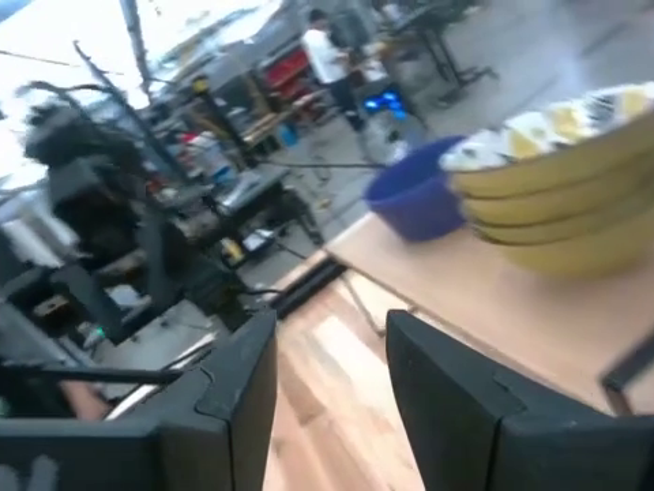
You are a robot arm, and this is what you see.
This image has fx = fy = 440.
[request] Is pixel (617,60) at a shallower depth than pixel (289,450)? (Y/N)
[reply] N
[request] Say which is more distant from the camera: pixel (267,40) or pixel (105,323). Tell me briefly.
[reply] Depth comparison of pixel (267,40) and pixel (105,323): the farther is pixel (267,40).
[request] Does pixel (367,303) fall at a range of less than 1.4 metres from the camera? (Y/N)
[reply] Y
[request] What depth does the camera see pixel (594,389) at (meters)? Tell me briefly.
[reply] Pixel (594,389) has a depth from the camera of 0.202 metres.
